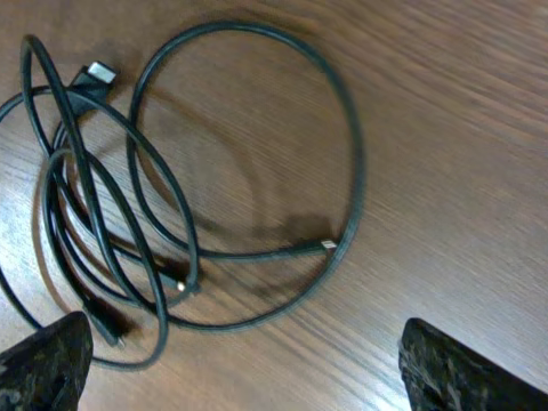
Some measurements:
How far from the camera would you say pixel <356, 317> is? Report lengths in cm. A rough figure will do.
Approximately 23 cm.
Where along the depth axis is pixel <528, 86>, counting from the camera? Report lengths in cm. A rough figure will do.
Approximately 19 cm.
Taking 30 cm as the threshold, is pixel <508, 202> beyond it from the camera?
No.
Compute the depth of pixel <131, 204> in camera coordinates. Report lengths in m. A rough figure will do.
Approximately 0.25 m.
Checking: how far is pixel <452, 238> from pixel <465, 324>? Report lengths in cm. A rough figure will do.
Approximately 5 cm.
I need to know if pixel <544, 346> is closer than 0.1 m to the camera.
No.
